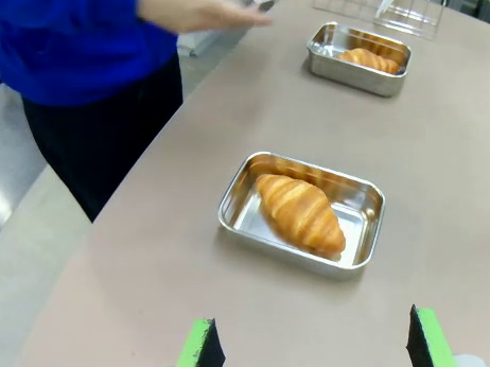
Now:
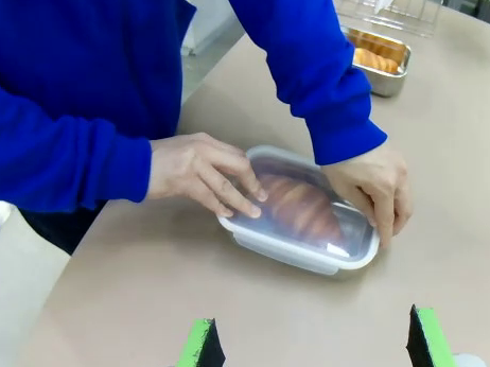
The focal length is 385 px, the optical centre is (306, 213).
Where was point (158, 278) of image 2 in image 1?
[159, 277]
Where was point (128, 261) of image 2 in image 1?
[129, 260]
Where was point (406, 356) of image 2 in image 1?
[406, 356]
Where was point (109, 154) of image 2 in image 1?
moved
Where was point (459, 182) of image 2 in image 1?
[459, 183]
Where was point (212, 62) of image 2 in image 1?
[213, 62]
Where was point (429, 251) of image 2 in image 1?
[428, 251]
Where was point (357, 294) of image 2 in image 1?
[357, 293]
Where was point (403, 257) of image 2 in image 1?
[403, 257]
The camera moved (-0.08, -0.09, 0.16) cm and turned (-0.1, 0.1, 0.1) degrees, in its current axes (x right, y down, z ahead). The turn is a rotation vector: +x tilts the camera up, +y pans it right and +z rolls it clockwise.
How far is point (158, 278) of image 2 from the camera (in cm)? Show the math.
Same point in image 1: (159, 277)
Lens distortion: too large to triangulate
Depth ≈ 43.9 cm
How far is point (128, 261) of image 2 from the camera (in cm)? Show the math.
Same point in image 1: (129, 260)
Lens distortion: too large to triangulate
Depth ≈ 44.6 cm
